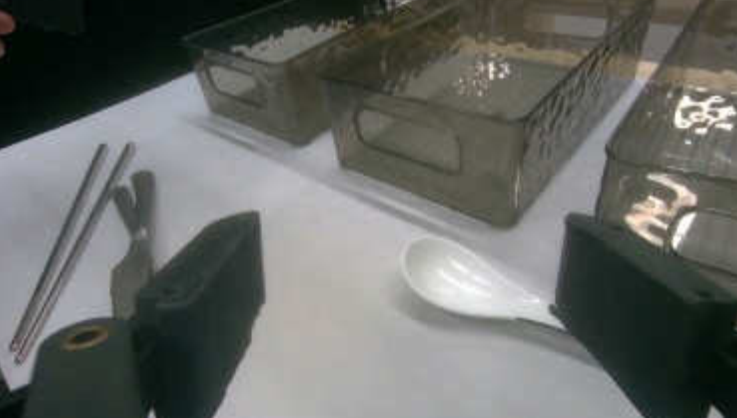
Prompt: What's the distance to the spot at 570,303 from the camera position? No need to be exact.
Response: 0.09 m

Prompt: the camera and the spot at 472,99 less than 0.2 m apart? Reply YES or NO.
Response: NO

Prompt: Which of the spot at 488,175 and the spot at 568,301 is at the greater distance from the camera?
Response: the spot at 488,175

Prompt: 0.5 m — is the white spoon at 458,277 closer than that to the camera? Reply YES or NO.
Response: YES

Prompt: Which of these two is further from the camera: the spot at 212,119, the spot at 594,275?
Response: the spot at 212,119

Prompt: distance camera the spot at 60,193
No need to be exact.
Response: 0.37 m

